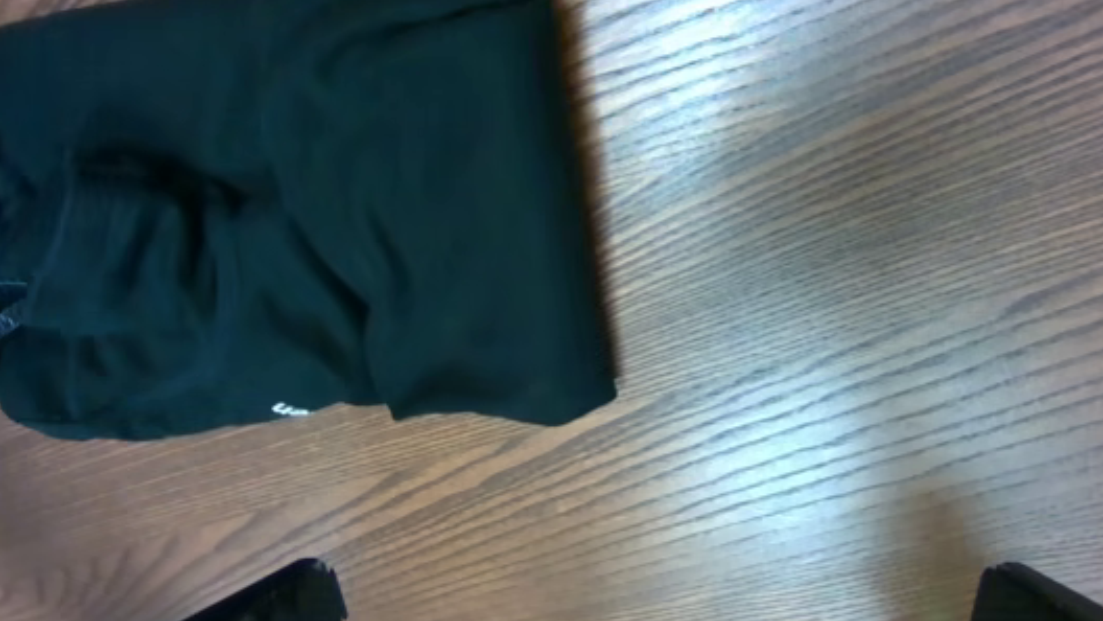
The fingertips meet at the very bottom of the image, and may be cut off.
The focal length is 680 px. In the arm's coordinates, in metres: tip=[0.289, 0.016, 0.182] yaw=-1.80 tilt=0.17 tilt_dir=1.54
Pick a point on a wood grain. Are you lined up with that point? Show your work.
Wood grain: pixel (936, 289)
Where the gripper would land: (742, 221)
Offset right in the image ≈ 0.076 m
Offset up in the image ≈ -0.022 m
Image right, in the arm's axes = (cos(yaw), sin(yaw)) = (cos(-1.80), sin(-1.80)) = (-0.227, -0.974)
Image up, in the arm's axes = (-sin(yaw), cos(yaw)) = (0.974, -0.227)
Move = offset right × image right + offset up × image up = 0.076 × (-0.227, -0.974) + (-0.022) × (0.974, -0.227) = (-0.039, -0.069) m
New position = tip + move = (0.289, 0.016) + (-0.039, -0.069) = (0.250, -0.053) m
Length of the move = √((-0.039)² + (-0.069)²) = 0.079 m
Lined up (within 0.02 m)? 0.079 ≥ 0.02, so no
